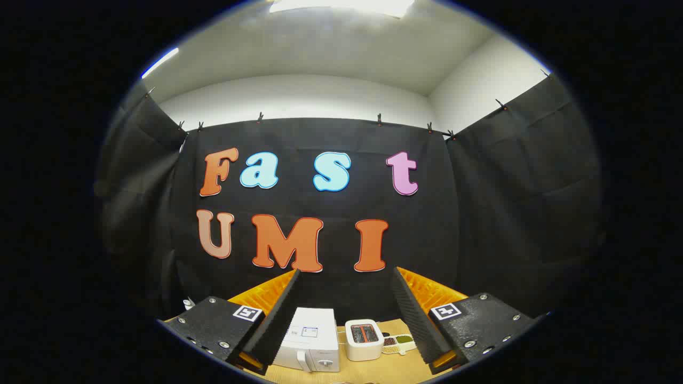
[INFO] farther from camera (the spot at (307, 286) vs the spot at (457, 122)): the spot at (457, 122)
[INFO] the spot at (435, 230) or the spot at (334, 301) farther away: the spot at (435, 230)
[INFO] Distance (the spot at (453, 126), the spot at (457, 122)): 3.6 in
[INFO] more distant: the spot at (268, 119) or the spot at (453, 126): the spot at (453, 126)
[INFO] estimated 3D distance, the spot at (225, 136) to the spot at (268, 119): 12.7 in
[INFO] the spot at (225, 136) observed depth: 34.4 in
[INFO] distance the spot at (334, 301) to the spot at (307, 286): 6.0 in
